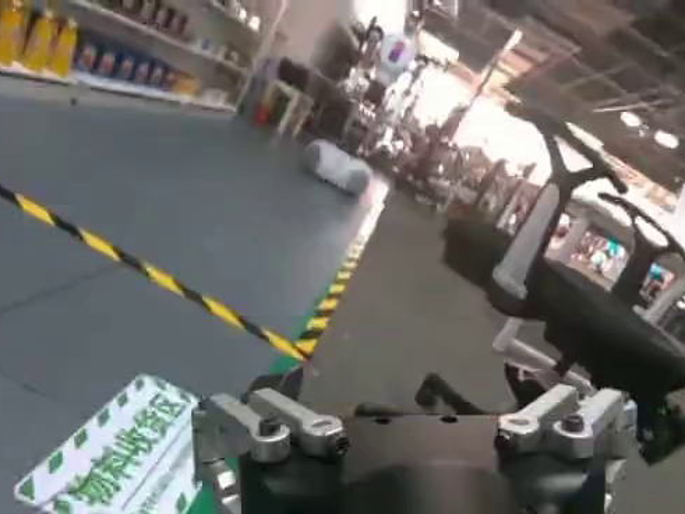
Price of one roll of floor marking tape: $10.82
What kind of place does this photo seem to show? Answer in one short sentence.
It looks like an indoor warehouse or workshop with a grey floor.
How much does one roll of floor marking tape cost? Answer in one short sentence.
One roll of floor marking tape costs $10.82.
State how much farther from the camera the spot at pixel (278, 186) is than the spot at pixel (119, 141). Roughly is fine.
I'd say 669 mm.
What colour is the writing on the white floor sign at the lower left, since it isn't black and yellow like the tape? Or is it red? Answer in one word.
Green
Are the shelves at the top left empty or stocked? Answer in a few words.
Stocked with items
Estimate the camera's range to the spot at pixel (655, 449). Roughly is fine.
The depth is 698 mm.
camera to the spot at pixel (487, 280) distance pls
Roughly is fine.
Somewhere near 798 mm.
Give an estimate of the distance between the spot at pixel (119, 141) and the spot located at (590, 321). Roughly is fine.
They're about 1970 mm apart.
